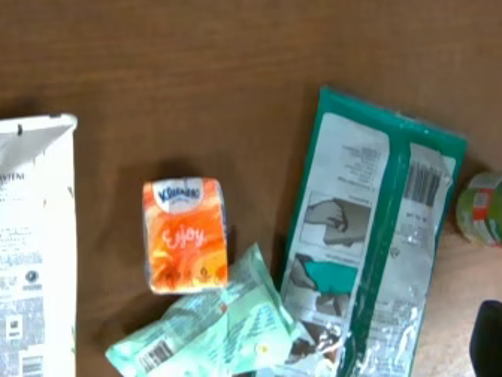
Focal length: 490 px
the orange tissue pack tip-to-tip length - 7.6 cm
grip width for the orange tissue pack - 5.4 cm
